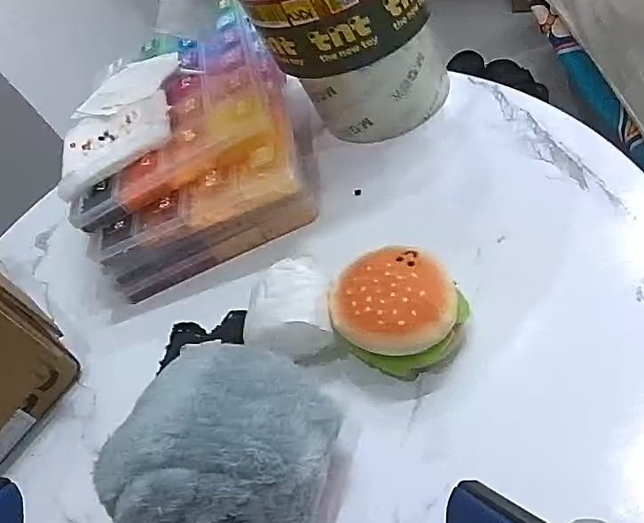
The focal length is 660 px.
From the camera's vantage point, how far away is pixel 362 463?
0.261 m

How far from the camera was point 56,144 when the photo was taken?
102.4cm

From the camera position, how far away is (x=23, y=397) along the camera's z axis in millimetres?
325

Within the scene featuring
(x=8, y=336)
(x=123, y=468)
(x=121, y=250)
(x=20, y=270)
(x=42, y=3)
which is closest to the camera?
(x=123, y=468)

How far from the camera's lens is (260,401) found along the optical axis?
220 millimetres

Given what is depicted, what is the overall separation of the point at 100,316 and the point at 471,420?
23.9cm

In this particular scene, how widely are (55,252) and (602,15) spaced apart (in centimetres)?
88.1

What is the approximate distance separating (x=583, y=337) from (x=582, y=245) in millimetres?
48

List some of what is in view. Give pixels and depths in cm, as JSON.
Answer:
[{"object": "grey plush", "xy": [223, 449], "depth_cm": 20.6}, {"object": "burger toy", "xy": [396, 308], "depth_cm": 26.3}]

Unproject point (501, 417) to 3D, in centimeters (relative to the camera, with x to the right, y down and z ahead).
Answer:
(7.2, 6.0, 25.0)

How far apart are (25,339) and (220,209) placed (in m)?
0.123

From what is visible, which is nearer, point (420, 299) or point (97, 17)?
point (420, 299)

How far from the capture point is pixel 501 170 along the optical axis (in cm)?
33.0

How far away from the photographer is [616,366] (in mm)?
242

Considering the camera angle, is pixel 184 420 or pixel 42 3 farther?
pixel 42 3

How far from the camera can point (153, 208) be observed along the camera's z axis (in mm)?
356

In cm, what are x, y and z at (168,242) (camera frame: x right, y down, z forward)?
(-8.3, -1.1, 35.2)

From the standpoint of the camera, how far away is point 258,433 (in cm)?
21.2
